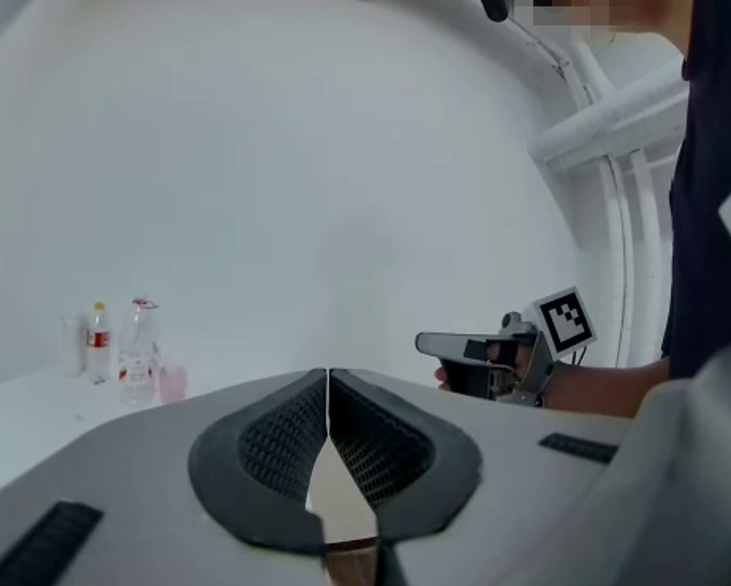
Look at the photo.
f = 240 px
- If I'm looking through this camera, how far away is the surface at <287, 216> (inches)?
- ~26.8 in
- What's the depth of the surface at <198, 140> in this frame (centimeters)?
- ~55.1 cm
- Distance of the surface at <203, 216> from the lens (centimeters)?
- ~58.1 cm
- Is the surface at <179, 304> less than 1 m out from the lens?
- Yes
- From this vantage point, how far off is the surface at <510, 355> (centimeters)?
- ~24.6 cm
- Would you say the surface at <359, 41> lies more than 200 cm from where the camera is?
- No
